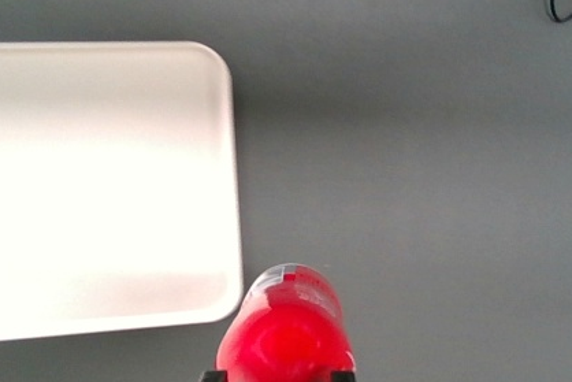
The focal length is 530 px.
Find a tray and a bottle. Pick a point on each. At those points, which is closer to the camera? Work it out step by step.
Tray: at (40, 192), depth: about 47.9 cm
Bottle: at (282, 333), depth: about 16.6 cm
Depths: 16.6 < 47.9
Answer: bottle
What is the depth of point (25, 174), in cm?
47.6
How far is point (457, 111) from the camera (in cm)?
54.2
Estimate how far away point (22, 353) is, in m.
0.490
